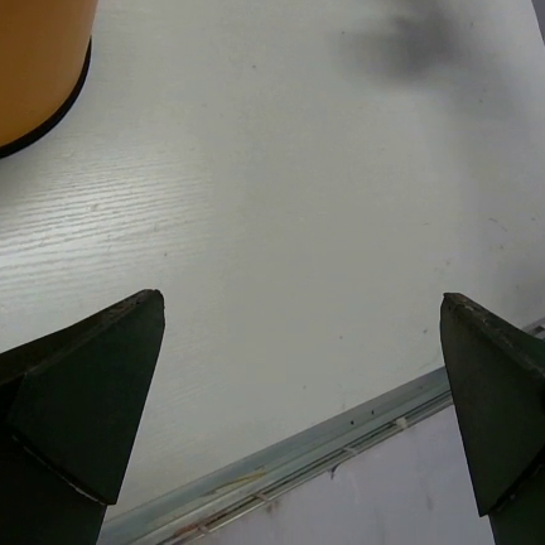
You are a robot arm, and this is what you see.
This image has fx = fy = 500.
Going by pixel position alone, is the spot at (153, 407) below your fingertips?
Yes.
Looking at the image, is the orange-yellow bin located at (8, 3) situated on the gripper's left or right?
To grasp the orange-yellow bin, the jaws have to slide left.
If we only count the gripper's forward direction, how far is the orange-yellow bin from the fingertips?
Only counting the approach direction, the orange-yellow bin is forward of the fingertip plane by 13.1 centimetres.
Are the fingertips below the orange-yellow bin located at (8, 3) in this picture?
Yes.
